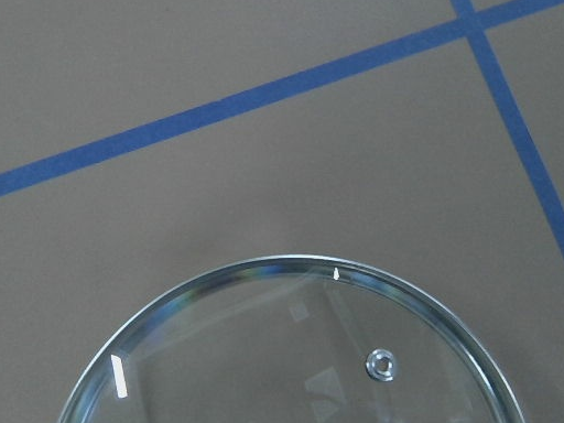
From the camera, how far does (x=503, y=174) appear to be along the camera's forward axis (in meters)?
0.252

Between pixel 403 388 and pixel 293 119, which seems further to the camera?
pixel 293 119

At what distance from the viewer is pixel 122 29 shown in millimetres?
244

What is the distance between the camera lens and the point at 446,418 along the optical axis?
0.718ft

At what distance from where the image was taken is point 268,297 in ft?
0.720

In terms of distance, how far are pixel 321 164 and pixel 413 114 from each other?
0.053 metres

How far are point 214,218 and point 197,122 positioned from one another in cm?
4.6

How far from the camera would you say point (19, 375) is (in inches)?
8.63

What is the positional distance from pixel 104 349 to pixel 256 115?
0.125m

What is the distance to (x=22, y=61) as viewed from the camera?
238 millimetres

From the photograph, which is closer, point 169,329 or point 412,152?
point 169,329

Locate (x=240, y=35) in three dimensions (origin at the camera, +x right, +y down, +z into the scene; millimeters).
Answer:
(-20, -85, 249)

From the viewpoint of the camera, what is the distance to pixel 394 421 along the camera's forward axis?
0.218m

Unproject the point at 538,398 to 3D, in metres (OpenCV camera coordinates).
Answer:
(0.119, 0.087, 0.239)

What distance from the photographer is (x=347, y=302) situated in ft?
0.721

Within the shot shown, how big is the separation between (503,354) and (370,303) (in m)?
0.074

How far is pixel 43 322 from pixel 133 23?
0.476 feet

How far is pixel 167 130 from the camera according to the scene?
0.786ft

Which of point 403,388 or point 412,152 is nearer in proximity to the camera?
point 403,388

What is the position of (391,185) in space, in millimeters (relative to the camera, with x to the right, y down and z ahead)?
(52, -12, 246)

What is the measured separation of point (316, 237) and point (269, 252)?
0.023m
